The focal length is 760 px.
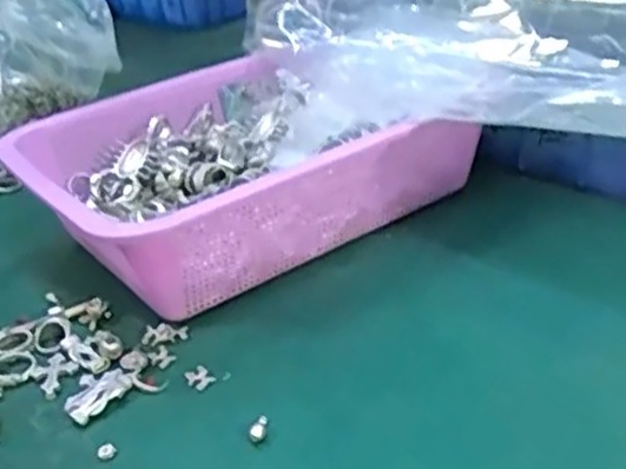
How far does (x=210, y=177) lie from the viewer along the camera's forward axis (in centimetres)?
54.5

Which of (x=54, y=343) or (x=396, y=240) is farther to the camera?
(x=396, y=240)

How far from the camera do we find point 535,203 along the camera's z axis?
527 mm

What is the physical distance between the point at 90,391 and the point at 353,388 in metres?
0.133

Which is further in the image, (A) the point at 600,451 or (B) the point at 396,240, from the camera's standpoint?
(B) the point at 396,240

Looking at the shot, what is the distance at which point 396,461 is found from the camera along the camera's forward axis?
1.100 feet

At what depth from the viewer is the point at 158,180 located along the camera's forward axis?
1.759 ft

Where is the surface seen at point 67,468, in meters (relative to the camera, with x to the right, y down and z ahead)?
(-0.112, 0.107, 0.347)

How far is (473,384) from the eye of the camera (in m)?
0.370

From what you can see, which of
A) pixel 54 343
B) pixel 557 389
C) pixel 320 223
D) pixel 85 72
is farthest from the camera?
pixel 85 72

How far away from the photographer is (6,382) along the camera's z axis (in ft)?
1.320

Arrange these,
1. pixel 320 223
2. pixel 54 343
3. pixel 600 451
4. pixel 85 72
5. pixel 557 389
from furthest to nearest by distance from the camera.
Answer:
pixel 85 72 → pixel 320 223 → pixel 54 343 → pixel 557 389 → pixel 600 451

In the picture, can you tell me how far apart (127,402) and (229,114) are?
28.5 centimetres

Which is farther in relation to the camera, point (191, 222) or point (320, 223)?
point (320, 223)

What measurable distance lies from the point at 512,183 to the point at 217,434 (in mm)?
302

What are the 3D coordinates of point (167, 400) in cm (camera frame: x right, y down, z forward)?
(-7.3, 8.3, 38.1)

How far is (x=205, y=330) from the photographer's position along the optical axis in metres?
0.434

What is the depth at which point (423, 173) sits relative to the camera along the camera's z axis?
0.507 metres

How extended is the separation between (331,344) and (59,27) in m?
0.560

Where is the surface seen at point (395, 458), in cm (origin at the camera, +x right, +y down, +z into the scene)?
(3.6, 9.9, 33.7)

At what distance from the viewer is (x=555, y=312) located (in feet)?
1.370

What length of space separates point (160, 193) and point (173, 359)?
163 millimetres

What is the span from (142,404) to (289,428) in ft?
0.256
